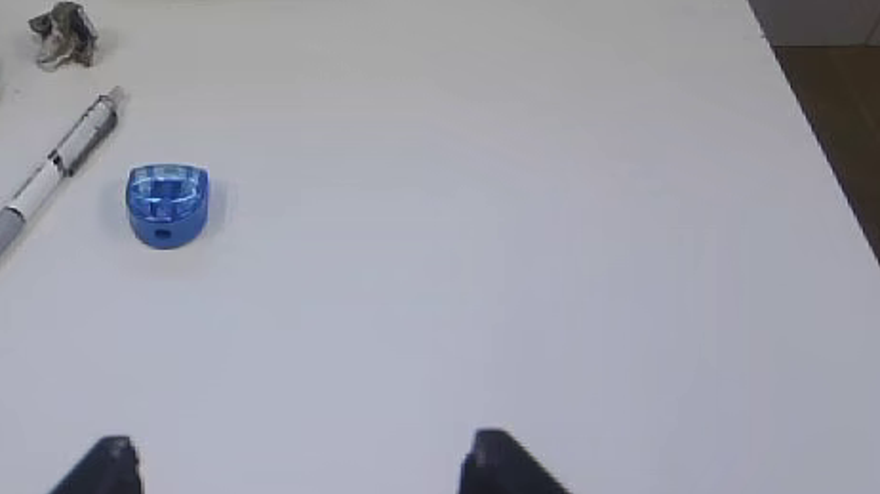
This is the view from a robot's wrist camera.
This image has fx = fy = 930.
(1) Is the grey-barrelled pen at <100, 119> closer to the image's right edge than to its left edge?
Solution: No
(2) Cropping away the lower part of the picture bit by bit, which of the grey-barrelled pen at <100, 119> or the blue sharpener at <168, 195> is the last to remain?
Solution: The grey-barrelled pen
